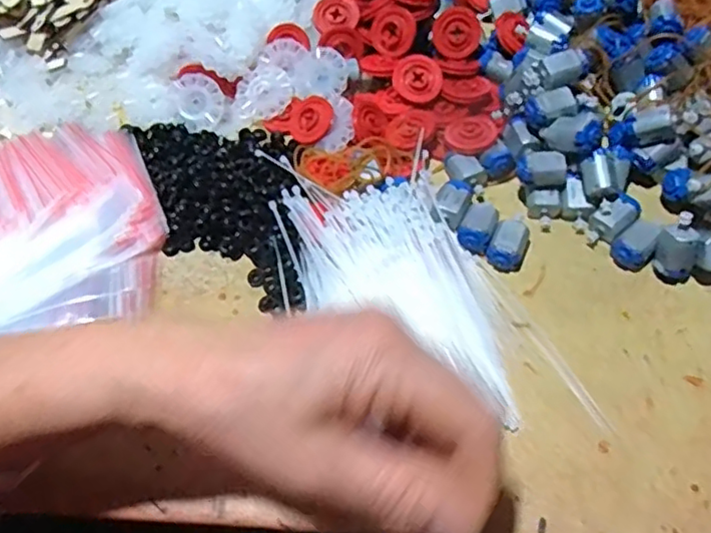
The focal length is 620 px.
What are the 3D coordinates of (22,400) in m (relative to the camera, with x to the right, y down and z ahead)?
(-0.119, 0.048, 0.221)

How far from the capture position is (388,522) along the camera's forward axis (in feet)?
0.689

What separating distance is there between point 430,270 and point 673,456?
151mm

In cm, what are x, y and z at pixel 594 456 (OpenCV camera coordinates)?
(11.6, 9.2, 30.1)

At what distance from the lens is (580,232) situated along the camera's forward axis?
0.367 metres

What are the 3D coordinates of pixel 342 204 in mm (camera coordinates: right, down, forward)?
(-8, -37, 372)

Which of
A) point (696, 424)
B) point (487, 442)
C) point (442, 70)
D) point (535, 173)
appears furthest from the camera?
point (442, 70)

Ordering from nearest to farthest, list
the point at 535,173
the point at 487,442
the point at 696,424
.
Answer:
the point at 487,442 < the point at 696,424 < the point at 535,173

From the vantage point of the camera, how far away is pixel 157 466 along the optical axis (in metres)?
0.316

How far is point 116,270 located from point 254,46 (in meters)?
0.188

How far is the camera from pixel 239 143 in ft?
1.361

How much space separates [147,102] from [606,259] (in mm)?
323

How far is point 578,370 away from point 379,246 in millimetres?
126

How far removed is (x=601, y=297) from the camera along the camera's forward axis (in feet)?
1.142

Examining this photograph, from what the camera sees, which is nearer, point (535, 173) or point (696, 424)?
point (696, 424)

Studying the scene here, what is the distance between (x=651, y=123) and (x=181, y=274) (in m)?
0.291

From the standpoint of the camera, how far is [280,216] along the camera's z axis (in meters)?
0.373

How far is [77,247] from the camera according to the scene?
378 millimetres

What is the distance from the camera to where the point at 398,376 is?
209 millimetres

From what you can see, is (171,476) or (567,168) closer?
(171,476)

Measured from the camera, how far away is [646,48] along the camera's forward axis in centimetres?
38.2

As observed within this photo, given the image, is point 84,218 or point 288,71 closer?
point 84,218

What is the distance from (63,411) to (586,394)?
24.3cm
